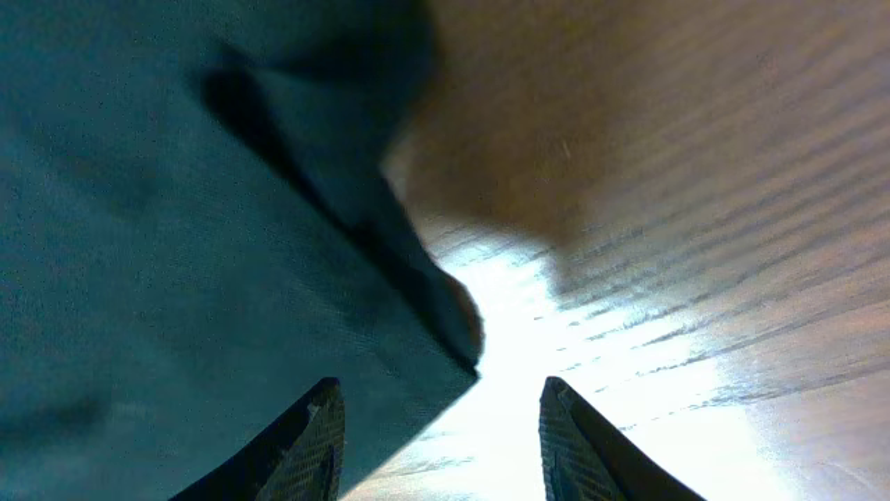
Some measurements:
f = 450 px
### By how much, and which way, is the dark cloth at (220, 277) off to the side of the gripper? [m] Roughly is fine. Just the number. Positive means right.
-0.07

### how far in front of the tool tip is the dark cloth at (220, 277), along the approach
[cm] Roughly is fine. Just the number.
5

